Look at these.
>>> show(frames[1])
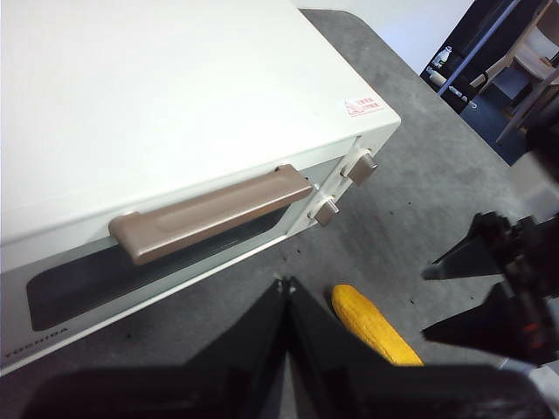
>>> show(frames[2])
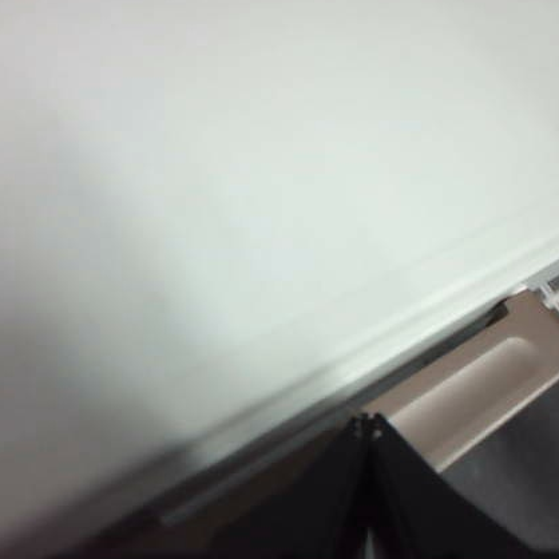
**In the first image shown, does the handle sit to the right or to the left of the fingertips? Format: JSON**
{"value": "left"}

